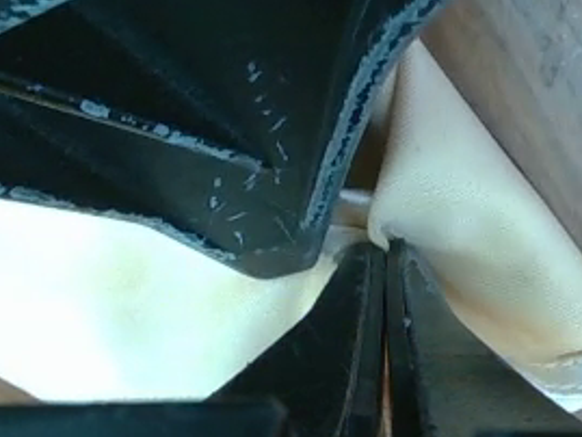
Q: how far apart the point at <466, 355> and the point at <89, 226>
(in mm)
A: 83 mm
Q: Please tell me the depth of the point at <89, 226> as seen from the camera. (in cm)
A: 15.4 cm
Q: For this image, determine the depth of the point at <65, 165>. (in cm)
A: 11.1 cm
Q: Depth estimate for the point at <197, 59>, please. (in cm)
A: 9.6 cm
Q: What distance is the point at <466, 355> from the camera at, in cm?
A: 9.3 cm
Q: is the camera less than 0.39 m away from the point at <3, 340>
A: Yes
